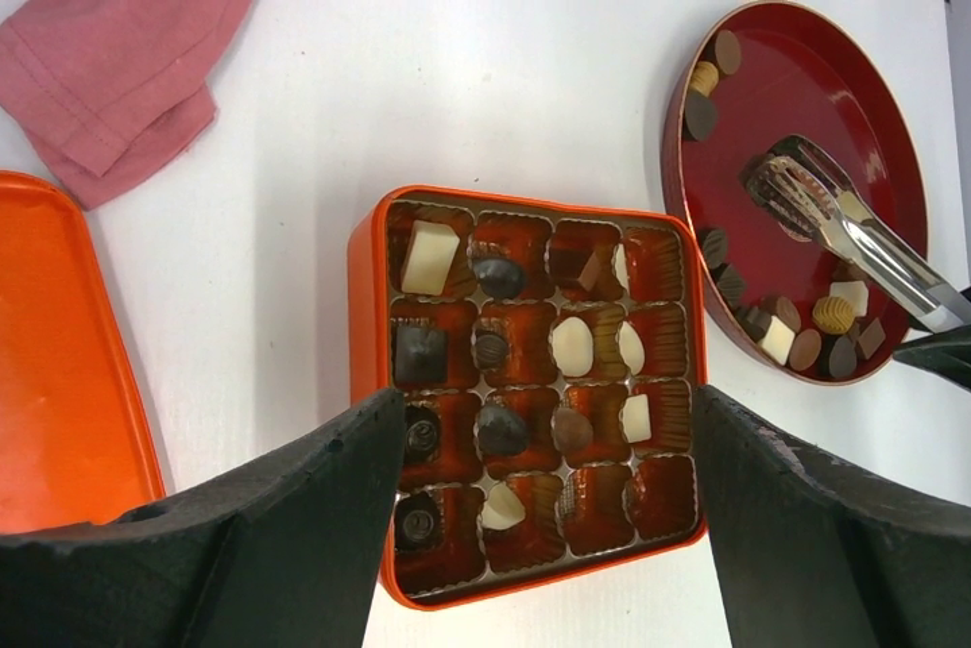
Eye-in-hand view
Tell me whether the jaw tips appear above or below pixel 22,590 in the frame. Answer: above
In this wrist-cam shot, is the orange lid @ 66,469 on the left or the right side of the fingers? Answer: left
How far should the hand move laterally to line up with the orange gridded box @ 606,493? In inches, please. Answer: 1.2 in to the right
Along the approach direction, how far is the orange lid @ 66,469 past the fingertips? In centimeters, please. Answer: 2.1 cm
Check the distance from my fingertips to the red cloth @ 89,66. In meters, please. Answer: 0.221 m
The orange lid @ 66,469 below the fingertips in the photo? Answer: yes
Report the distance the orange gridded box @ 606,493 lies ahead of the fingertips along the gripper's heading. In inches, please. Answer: 1.8 in
